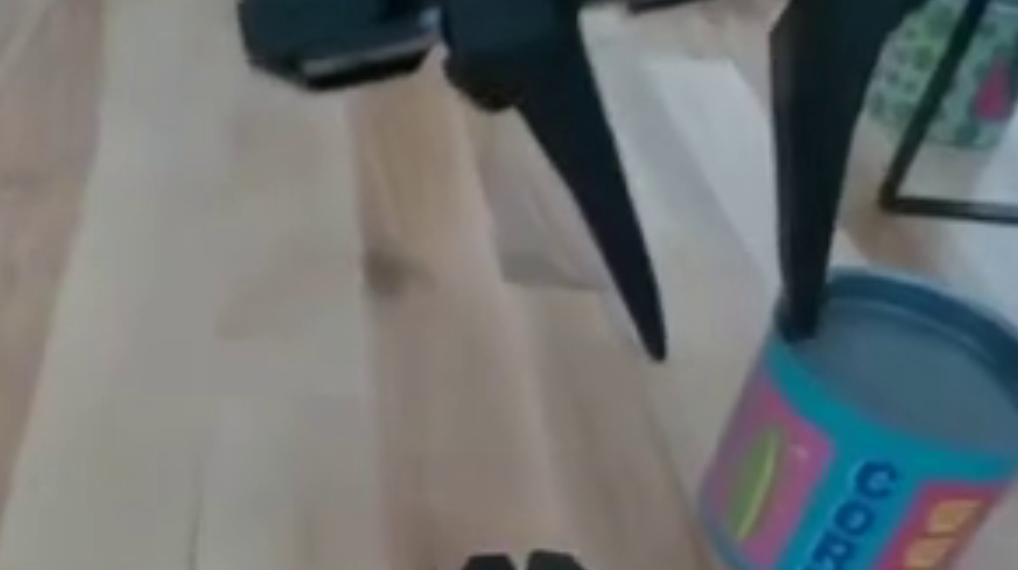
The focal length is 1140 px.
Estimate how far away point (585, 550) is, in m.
0.269
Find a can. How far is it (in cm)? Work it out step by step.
Pixel: (897, 410)
Endpoints: (757, 364), (978, 524)
Apparent span = √((978 - 757)² + (524 - 364)²) = 273 px
Physical span ≈ 5.6 cm
Depth = focal length · physical span / apparent span = 1140 · 5.6 / 273 = 23.4 cm
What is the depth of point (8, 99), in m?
0.395
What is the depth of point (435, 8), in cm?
22.6
